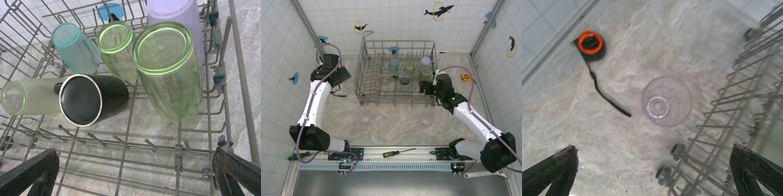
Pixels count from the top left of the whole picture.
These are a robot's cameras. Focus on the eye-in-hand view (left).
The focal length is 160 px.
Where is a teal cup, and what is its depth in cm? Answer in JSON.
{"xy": [75, 47], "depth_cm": 29.7}
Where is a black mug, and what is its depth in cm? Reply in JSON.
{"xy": [91, 100], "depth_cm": 23.1}
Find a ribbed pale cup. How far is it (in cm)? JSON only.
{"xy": [28, 96], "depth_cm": 25.9}
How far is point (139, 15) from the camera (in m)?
0.50
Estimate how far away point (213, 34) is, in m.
0.26
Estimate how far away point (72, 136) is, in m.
0.32
